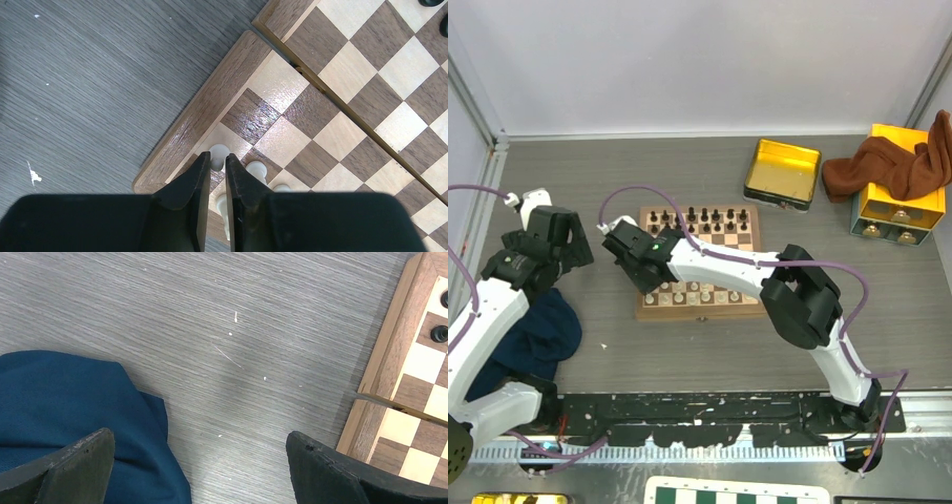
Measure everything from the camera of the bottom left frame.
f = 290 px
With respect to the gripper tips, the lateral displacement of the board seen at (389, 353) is 0.172 meters to the right.
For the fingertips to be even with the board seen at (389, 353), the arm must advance 0.120 meters.
